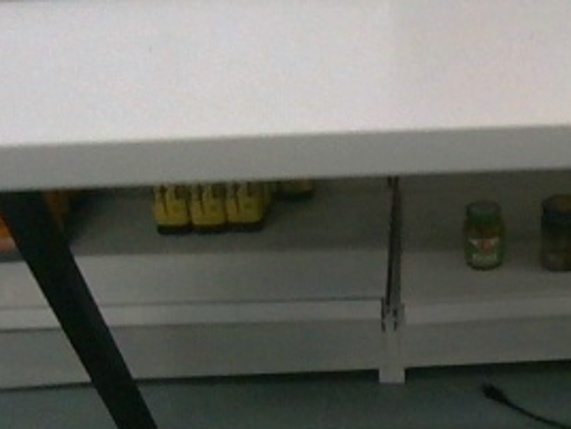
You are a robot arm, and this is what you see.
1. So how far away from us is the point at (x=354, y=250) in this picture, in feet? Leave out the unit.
4.6
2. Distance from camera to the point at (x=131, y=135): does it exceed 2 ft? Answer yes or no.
no
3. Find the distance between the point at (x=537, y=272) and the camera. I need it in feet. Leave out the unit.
4.2
